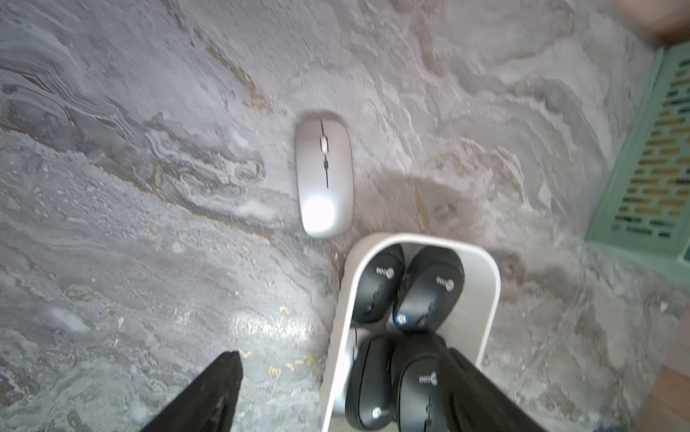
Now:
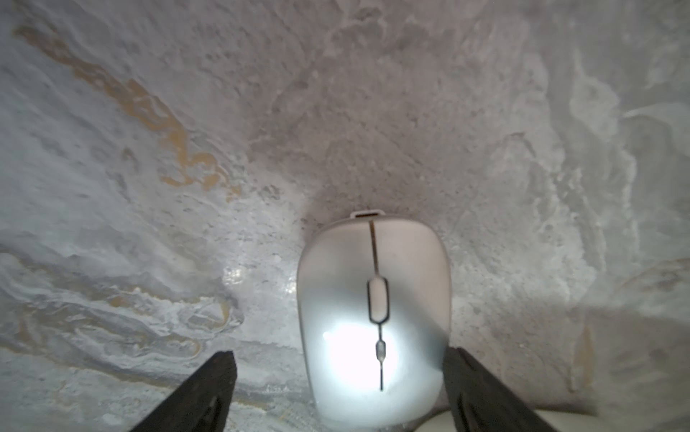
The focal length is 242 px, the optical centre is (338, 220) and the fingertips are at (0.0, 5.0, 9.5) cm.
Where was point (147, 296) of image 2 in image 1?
[222, 158]
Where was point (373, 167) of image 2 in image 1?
[321, 106]
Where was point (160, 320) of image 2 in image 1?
[225, 173]
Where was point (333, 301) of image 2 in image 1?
[307, 143]
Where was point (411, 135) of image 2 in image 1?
[333, 96]
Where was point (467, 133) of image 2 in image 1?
[352, 96]
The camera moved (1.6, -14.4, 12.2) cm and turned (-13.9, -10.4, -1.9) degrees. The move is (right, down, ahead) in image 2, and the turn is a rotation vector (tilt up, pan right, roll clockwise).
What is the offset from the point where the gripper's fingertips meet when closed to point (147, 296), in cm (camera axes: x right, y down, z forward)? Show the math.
Match in image 1: (222, 158)
Lens distortion: small
Corrected for the turn = (222, 158) rotated by (13.9, 10.4, 1.9) degrees = (267, 93)
Disparity in y = 93 - 296 = -203 px
Pixels from centre = 93 - 220 = -127 px
Depth = (focal length · move down - pixels from centre · move ahead) / disparity = (242 · (-14.4) - (-127) · 12.2) / (-203) = (-3484.8 - (-1549.4)) / (-203) = -1935.4 / (-203) = 9.5 cm
Right of the camera ≈ -7.5 cm
Down from the camera ≈ 2.8 cm
Offset = (right, down, depth) - fingertips = (-7.5, 2.8, 9.5) - (0.0, 5.0, 9.5) = (-7.5, -2.2, 0.0) cm
Is that point where the fingertips would close? no
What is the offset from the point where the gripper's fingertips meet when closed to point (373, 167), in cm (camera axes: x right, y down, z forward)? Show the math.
Match in image 1: (321, 106)
Lens distortion: small, but non-square pixels can throw off triangulation
Depth ≈ 8.6 cm
Right of the camera = (x - centre x) · depth / focal length = (373 - 338) · 8.6 / 242 = 1.2 cm
Down from the camera = (y - centre y) · depth / focal length = (167 - 220) · 8.6 / 242 = -1.9 cm
Offset = (right, down, depth) - fingertips = (1.2, -1.9, 8.6) - (0.0, 5.0, 9.5) = (1.2, -6.9, -0.9) cm
Is that point where the fingertips would close? no
